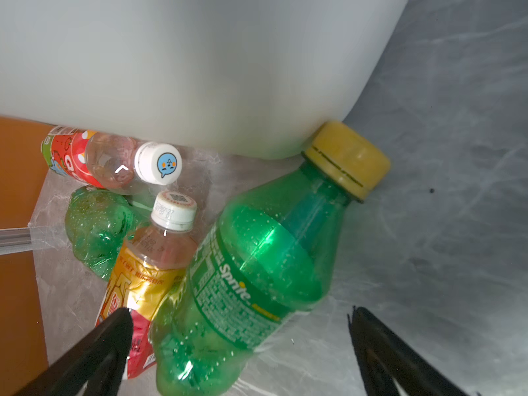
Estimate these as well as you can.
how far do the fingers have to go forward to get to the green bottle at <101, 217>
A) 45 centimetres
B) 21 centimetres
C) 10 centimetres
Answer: C
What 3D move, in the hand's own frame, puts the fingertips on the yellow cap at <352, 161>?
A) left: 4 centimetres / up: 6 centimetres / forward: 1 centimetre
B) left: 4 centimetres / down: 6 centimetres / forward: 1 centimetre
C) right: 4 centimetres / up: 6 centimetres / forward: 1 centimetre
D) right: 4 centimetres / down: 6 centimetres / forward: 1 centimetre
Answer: C
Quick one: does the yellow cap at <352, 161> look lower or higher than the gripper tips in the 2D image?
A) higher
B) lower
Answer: A
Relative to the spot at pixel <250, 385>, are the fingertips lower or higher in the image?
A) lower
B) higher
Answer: B
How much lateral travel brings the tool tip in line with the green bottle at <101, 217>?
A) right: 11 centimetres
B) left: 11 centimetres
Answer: B
